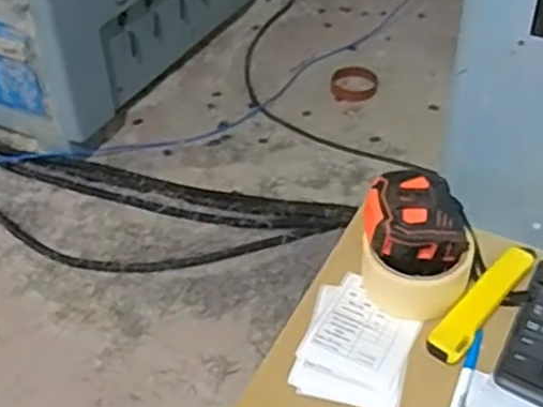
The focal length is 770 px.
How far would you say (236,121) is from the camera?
2.627 metres

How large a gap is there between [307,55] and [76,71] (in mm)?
955

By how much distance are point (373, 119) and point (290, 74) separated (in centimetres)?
39.9

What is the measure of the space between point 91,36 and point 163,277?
0.737 m

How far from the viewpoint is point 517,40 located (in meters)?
0.584

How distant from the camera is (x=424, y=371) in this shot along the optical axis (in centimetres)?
59.7

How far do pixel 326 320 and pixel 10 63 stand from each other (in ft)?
6.298

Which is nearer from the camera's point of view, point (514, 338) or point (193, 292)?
point (514, 338)

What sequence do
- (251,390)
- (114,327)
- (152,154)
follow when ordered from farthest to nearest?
(152,154)
(114,327)
(251,390)

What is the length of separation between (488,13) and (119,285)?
1652 millimetres

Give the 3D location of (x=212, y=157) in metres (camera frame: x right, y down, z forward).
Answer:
(-0.189, -0.146, 2.477)

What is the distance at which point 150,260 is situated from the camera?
7.023 feet

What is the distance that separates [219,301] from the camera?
2.054m

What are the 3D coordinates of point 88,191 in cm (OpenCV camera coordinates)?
(-56.3, -3.7, 238.6)

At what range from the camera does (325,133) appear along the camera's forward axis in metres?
2.573

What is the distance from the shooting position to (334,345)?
613 millimetres

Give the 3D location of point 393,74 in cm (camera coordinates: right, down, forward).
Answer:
(43.7, -46.1, 273.3)

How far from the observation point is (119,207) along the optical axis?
2.297m

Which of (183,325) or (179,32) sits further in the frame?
(179,32)

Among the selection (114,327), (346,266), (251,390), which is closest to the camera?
(251,390)

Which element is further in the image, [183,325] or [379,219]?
[183,325]

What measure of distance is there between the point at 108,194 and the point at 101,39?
0.458 m

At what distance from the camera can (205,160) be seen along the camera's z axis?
2.466 meters
